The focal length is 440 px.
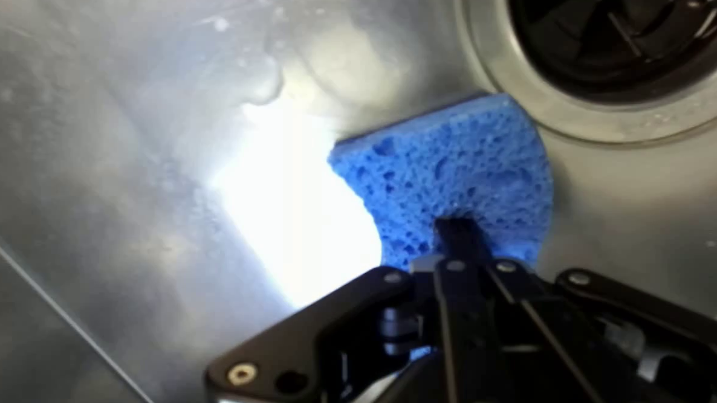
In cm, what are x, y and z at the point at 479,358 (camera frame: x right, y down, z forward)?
(2.3, 2.9, 8.2)

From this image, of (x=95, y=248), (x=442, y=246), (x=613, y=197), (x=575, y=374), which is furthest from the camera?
(x=95, y=248)

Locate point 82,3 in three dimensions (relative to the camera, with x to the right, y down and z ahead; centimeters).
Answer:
(-9.8, -7.1, 16.2)

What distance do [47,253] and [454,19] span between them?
0.672 ft

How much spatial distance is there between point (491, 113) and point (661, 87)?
70mm

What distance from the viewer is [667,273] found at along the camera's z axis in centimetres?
17.5

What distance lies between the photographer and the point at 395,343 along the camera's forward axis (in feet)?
0.402

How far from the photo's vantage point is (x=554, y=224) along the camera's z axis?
174mm

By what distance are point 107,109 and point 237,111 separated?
0.052 metres

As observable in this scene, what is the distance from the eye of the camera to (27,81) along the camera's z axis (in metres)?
0.177

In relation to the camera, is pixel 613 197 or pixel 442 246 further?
pixel 613 197

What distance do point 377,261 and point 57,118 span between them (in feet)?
0.466

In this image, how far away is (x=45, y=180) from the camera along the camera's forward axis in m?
0.194

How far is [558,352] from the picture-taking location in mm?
85

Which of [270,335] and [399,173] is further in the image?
[399,173]

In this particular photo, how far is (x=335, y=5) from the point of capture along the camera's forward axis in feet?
0.496

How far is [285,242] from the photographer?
0.192 meters
